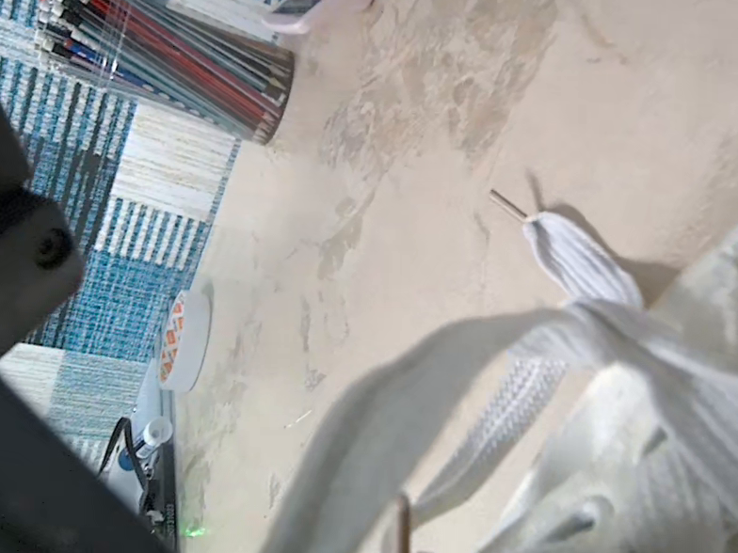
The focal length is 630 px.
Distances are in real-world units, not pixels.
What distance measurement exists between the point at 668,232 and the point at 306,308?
0.870 feet

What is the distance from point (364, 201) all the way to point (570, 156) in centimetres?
16.3

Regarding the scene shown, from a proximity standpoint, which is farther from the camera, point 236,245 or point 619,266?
point 236,245

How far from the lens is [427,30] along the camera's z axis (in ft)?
1.09

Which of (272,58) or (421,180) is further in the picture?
(272,58)

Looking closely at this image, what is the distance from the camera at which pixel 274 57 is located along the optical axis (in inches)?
21.44

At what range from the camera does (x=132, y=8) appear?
19.43 inches

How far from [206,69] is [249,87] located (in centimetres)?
3.7

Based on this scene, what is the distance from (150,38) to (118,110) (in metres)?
0.22

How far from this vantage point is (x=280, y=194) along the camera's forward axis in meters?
0.51

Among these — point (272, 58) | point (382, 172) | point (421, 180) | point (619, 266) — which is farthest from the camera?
point (272, 58)

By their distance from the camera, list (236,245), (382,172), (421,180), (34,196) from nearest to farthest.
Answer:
(34,196)
(421,180)
(382,172)
(236,245)

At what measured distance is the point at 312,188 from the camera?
44.5cm

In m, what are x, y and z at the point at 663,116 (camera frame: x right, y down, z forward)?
(0.088, -0.045, 0.184)

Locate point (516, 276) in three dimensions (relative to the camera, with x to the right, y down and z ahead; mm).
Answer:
(54, -1, 231)

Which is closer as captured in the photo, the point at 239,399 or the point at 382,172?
the point at 382,172

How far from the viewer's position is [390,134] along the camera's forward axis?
34.9 centimetres

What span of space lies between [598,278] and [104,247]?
0.69 metres

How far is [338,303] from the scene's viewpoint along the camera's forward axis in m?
0.36

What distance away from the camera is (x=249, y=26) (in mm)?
681

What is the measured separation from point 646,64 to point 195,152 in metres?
0.62

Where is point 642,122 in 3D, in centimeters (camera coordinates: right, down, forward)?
(8.5, -4.5, 19.1)

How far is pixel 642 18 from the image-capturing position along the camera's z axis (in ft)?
0.65
